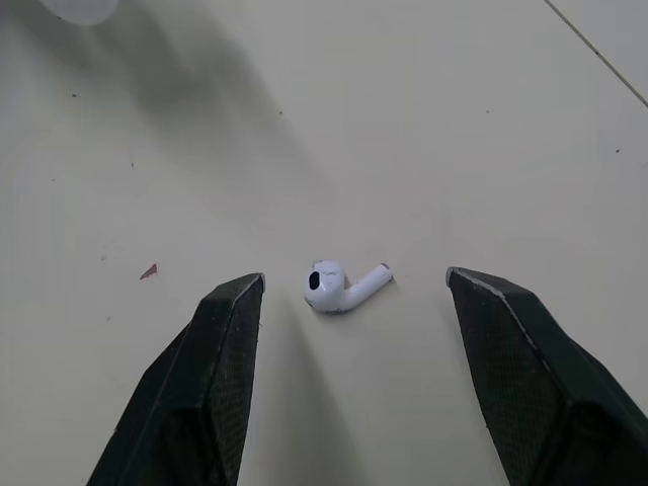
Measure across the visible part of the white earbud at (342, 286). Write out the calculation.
Real size ≈ 2.7 cm
Edge pixels: (304, 286), (383, 286)
Size in the image = 383 − 304 = 79 px
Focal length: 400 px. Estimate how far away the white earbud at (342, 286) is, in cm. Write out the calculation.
Depth = focal length × real size ÷ size in the image = 400 × 2.7 ÷ 79 = 13.7 cm
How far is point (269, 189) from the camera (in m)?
0.155
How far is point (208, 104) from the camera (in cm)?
17.3
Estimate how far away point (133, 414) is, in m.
0.060
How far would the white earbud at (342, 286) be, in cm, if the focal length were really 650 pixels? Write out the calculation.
Depth = focal length × real size ÷ size in the image = 650 × 2.7 ÷ 79 = 22.2 cm
